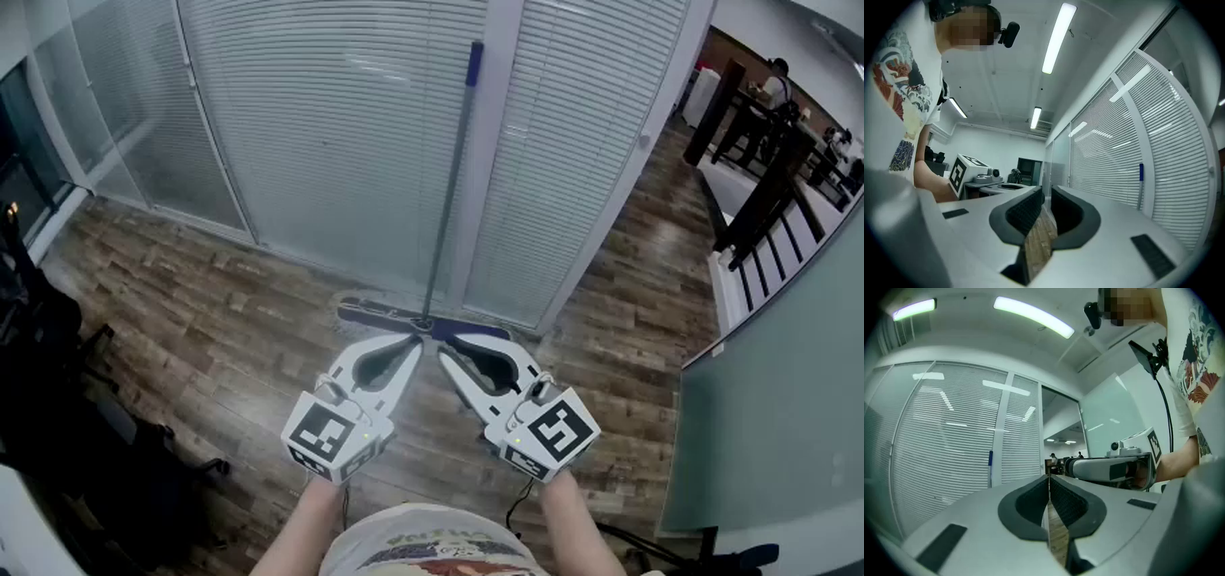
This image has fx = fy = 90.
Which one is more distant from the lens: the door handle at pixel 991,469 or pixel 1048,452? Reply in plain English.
Between the door handle at pixel 991,469 and pixel 1048,452, the greater distance from the camera belongs to pixel 1048,452.

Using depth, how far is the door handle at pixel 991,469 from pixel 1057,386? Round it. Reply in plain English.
The distance from the door handle at pixel 991,469 to pixel 1057,386 is 1.67 metres.

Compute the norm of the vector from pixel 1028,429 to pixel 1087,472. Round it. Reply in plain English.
A string stretched from pixel 1028,429 to pixel 1087,472 would measure 0.95 metres.

